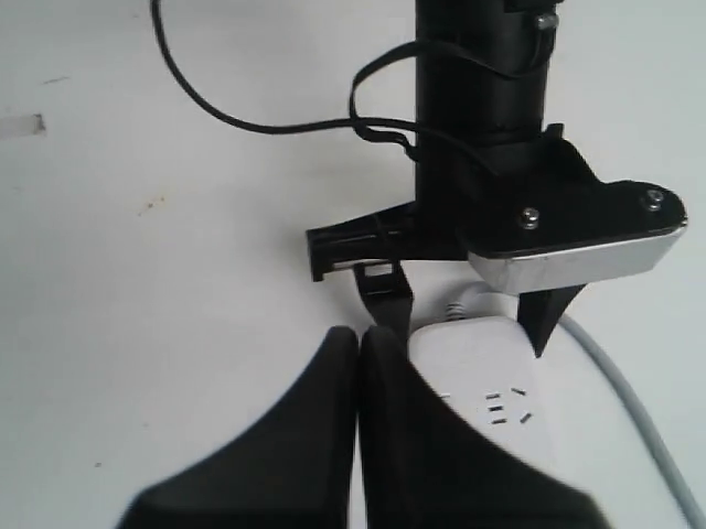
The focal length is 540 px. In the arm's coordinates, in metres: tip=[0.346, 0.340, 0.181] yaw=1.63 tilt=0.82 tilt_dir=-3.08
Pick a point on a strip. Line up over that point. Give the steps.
Strip: at (498, 407)
Going straight down, the gripper lands at: (344, 465)
Gap right in the image ≈ 0.079 m
Gap up in the image ≈ 0.027 m
Image right, in the arm's axes = (cos(yaw), sin(yaw)) = (cos(1.63), sin(1.63)) = (-0.059, 0.998)
Image up, in the arm's axes = (-sin(yaw), cos(yaw)) = (-0.998, -0.059)
Move = gap right × image right + gap up × image up = 0.079 × (-0.059, 0.998) + 0.027 × (-0.998, -0.059) = (-0.032, 0.077) m
Goal = tip + move = (0.346, 0.340) + (-0.032, 0.077) = (0.314, 0.417) m
Distance to move = √((-0.032)² + 0.077²) = 0.083 m
Lined up to begin with (within 0.02 m)? 0.083 ≥ 0.02, so no
